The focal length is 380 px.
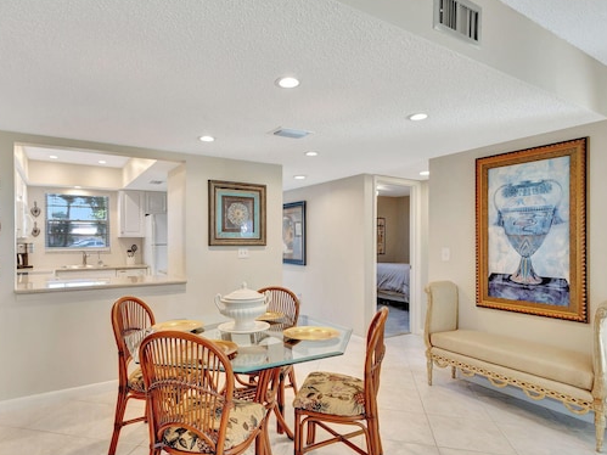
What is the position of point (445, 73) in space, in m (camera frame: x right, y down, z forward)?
(0.70, -0.76, 1.95)

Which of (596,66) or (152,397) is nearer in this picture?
(152,397)

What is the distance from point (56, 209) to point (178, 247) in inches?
131

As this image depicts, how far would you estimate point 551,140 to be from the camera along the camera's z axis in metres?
3.17

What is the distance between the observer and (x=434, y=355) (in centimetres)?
343

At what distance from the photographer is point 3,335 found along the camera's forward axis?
109 inches

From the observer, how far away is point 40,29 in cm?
141

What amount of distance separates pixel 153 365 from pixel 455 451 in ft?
6.38

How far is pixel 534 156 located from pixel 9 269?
423cm

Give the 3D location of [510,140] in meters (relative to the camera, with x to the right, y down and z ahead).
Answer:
(1.74, -0.74, 3.40)

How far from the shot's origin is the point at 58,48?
155 centimetres

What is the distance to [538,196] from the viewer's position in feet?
10.5

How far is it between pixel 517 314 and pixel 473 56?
2372mm

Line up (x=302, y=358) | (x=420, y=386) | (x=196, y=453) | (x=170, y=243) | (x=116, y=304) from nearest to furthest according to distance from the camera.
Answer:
(x=196, y=453), (x=302, y=358), (x=116, y=304), (x=420, y=386), (x=170, y=243)

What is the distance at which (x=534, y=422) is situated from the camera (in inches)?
115

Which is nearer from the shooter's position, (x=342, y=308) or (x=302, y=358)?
(x=302, y=358)

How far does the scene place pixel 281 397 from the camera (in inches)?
110

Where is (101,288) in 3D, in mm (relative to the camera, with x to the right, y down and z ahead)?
(-1727, 523, 3153)

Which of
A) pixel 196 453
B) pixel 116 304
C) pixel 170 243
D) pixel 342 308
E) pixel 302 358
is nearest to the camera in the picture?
pixel 196 453

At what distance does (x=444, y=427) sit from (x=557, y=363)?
2.84ft

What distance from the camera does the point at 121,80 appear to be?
6.26 ft

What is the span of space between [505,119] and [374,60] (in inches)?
56.6

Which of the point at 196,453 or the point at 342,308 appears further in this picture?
the point at 342,308
